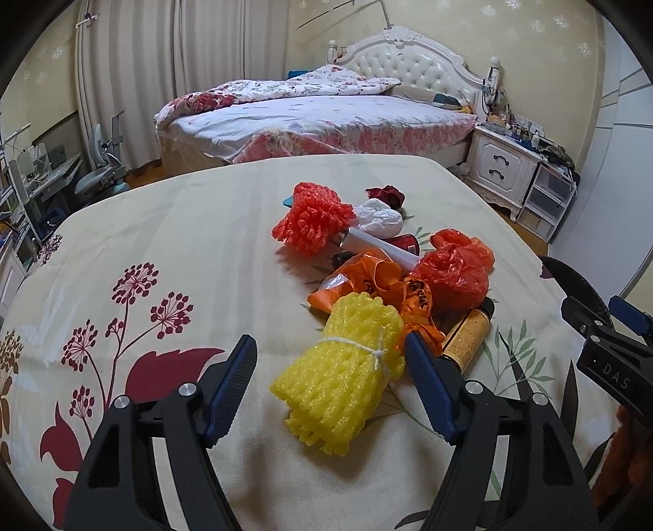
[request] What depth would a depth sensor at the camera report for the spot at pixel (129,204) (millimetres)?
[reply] 288 mm
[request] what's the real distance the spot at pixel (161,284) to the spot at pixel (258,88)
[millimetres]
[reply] 1846 mm
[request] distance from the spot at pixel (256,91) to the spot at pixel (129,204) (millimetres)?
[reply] 1134 mm
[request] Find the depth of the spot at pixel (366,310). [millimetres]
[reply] 113 mm
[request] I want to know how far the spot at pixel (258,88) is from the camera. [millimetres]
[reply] 1388 mm
